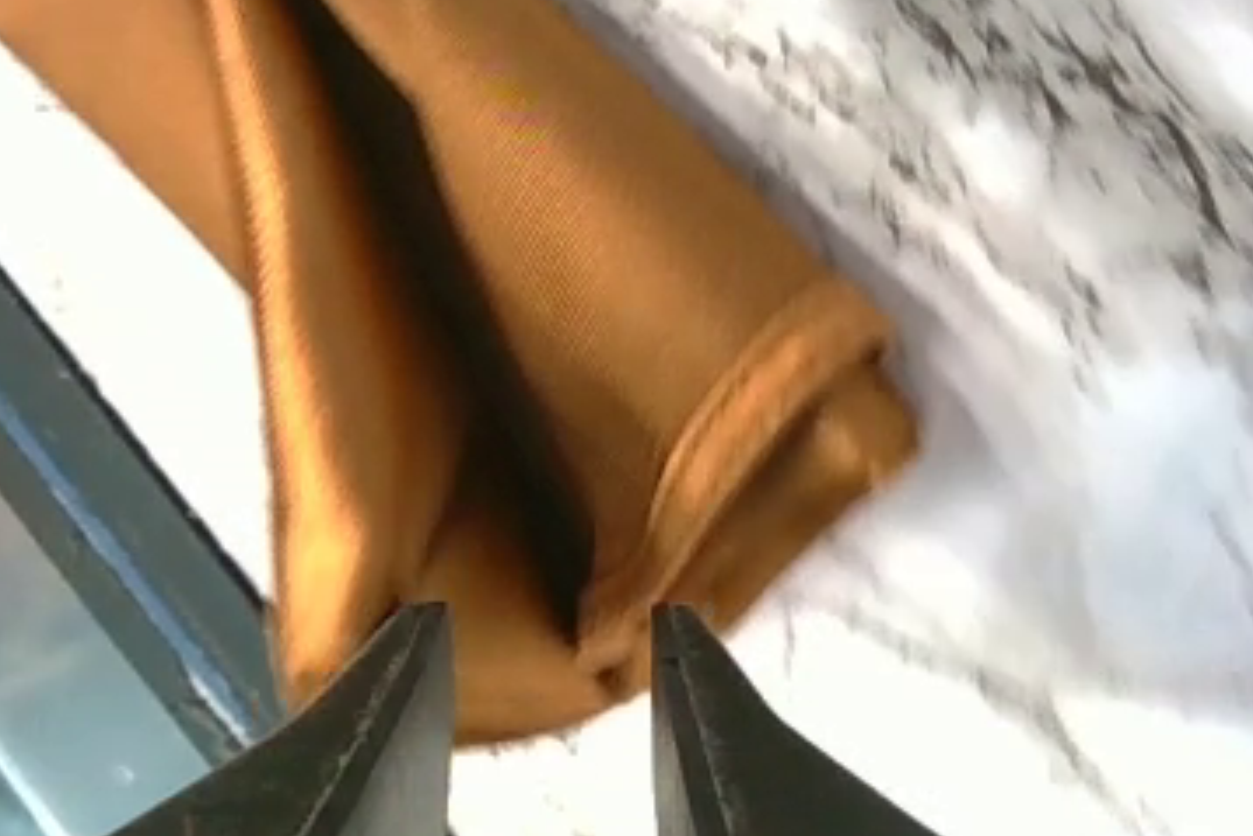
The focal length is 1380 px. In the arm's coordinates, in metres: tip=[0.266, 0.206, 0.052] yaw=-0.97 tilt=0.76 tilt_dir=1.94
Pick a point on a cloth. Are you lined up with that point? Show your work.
Cloth: at (575, 393)
Where the gripper would land, going straight down: (671, 537)
Error right in the image ≈ -0.017 m
Error up in the image ≈ 0.010 m
Image right, in the arm's axes = (cos(yaw), sin(yaw)) = (cos(-0.97), sin(-0.97)) = (0.565, -0.825)
Image up, in the arm's axes = (-sin(yaw), cos(yaw)) = (0.825, 0.565)
Move = error right × image right + error up × image up = -0.017 × (0.565, -0.825) + 0.010 × (0.825, 0.565) = (-0.001, 0.020) m
Goal = tip + move = (0.266, 0.206) + (-0.001, 0.020) = (0.265, 0.226) m
Length of the move = √((-0.001)² + 0.020²) = 0.02002 m
Lined up (within 0.02 m)? 0.02002 ≥ 0.02, so no
